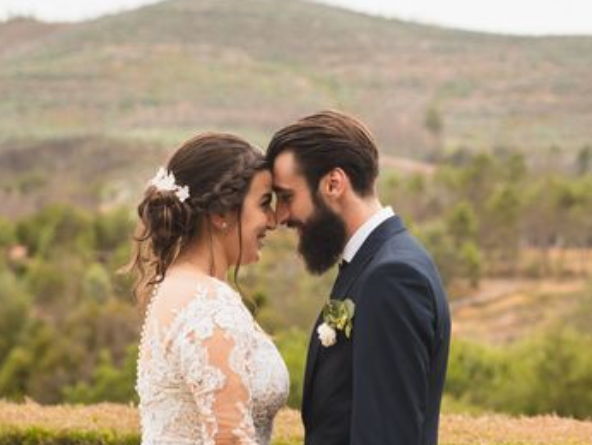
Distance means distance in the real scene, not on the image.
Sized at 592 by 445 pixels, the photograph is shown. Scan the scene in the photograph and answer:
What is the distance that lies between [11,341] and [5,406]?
99.9ft

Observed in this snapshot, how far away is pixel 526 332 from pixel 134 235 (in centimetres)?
3986

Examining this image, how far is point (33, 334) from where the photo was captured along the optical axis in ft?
102

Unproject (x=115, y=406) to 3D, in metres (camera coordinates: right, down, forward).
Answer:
(-0.96, 0.98, 5.27)

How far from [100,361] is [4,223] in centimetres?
2540

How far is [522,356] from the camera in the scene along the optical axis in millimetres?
24169

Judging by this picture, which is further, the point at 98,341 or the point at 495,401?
the point at 98,341

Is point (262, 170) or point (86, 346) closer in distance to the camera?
point (262, 170)

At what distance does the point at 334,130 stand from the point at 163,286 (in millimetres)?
719

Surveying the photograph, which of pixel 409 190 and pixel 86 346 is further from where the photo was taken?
pixel 409 190

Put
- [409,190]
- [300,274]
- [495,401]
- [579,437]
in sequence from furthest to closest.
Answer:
[409,190], [300,274], [495,401], [579,437]

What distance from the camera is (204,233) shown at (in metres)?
3.23

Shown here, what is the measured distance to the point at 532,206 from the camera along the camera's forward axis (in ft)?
184

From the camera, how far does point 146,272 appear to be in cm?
331

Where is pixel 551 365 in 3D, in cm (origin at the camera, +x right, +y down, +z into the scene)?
(537, 300, 2085)

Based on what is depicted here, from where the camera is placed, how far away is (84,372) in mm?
27800

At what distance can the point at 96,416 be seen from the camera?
484cm

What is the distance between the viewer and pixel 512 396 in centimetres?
2086

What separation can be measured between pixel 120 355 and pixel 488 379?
1099 centimetres

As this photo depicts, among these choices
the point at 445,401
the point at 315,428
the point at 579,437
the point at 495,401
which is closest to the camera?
the point at 315,428

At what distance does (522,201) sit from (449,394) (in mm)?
35443

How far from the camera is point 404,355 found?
2.69 m

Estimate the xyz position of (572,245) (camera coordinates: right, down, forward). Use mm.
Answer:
(16014, 1352, 58093)
